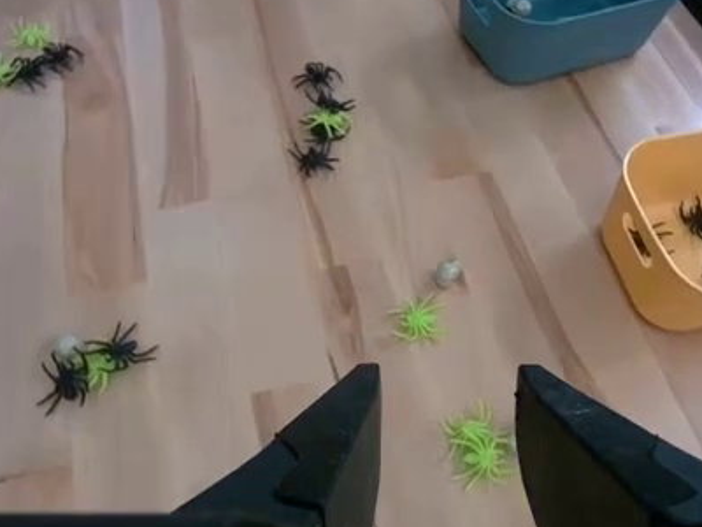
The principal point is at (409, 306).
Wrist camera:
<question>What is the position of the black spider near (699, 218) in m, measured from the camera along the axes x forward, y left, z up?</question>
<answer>(0.361, -0.187, 0.050)</answer>
